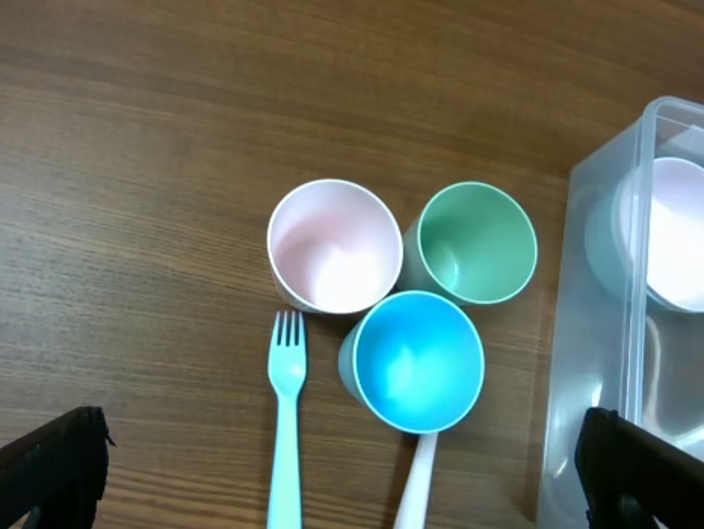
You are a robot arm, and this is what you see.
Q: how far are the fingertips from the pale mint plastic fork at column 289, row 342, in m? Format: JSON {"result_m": 0.240}
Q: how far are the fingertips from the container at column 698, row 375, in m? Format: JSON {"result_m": 0.434}
